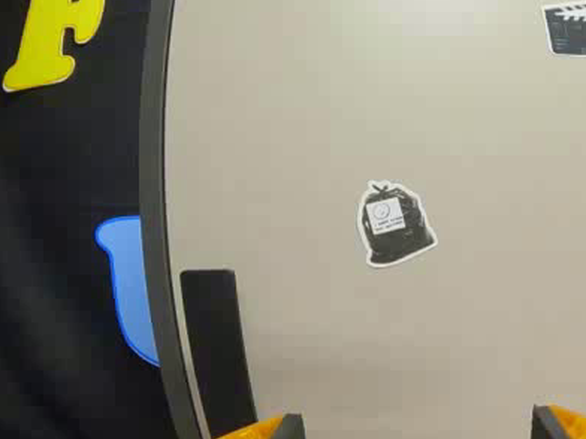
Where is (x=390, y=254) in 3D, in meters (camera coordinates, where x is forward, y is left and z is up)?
(0.265, -0.053, -0.022)

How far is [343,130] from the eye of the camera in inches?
10.62

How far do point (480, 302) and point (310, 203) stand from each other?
0.378ft

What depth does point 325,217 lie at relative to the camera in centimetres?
27.1

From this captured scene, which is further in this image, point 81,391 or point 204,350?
point 81,391

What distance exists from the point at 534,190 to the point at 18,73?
0.982 m

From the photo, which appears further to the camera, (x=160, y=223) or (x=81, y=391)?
(x=81, y=391)

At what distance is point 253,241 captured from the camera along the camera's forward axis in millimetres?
278

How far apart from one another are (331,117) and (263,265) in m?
0.103

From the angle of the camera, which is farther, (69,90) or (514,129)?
(69,90)

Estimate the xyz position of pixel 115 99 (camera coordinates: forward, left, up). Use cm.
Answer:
(82.8, 33.1, 24.1)

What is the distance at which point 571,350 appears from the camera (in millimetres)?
247

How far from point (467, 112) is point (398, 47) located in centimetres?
6.1

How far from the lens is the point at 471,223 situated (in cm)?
25.8

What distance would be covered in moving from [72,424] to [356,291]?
2.552 ft

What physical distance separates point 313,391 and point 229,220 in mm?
124

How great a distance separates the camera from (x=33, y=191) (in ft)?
2.715

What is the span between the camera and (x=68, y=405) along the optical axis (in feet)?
2.526

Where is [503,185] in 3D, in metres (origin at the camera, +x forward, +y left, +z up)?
(0.255, -0.116, 0.022)

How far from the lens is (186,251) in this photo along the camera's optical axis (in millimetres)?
286

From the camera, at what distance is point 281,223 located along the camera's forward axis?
0.903 ft
